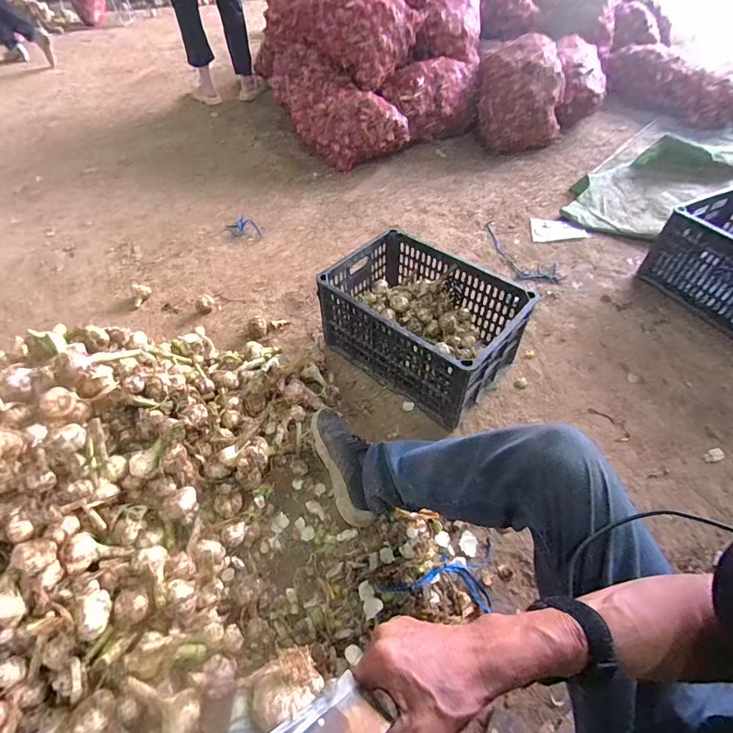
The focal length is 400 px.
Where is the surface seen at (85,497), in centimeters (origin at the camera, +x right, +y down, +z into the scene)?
(-49.6, 23.2, 71.1)

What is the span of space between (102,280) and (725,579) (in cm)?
170.1

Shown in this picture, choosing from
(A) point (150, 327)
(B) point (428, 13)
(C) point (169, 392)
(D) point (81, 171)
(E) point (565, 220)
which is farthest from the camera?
(D) point (81, 171)

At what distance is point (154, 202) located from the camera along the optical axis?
1793mm

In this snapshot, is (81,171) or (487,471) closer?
(487,471)

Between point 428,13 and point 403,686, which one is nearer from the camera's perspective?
point 403,686

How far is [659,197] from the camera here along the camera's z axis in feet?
5.491

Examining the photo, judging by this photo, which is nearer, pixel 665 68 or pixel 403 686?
pixel 403 686

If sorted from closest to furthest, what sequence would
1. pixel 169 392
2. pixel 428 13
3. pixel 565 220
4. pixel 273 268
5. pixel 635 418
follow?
pixel 169 392 < pixel 635 418 < pixel 273 268 < pixel 565 220 < pixel 428 13

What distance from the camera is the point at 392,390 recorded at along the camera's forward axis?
3.406 feet

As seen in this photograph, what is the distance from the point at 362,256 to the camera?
1.057 meters

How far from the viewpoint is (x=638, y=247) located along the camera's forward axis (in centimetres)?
142.0

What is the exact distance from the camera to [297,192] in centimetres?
179.6

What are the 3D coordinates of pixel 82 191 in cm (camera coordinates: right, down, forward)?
(-131.6, -80.8, 186.1)

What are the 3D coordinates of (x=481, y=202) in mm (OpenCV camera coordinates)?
(484, -689, 1686)

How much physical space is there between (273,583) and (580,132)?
237.5cm

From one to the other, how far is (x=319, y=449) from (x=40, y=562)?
48.4cm

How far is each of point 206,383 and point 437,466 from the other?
602 millimetres

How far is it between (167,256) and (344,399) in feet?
3.187

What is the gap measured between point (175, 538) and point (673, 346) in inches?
53.51

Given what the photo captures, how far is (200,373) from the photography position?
0.990 metres

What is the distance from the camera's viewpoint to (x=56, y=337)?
2.895 ft

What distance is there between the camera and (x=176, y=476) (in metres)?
0.813
